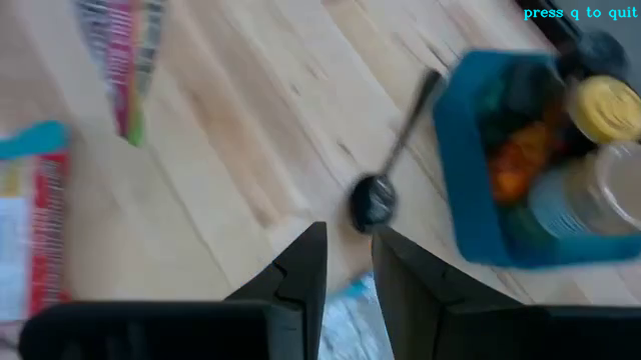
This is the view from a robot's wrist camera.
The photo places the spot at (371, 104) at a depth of 32.5 centimetres.
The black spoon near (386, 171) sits 30.6 centimetres from the camera.
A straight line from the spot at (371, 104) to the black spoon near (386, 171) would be 7.1 centimetres long.
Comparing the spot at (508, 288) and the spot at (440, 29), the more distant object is the spot at (440, 29).
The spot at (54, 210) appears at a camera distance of 23.0 centimetres.
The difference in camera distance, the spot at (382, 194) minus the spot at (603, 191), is 7.5 centimetres.
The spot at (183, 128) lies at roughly 28.8 centimetres from the camera.
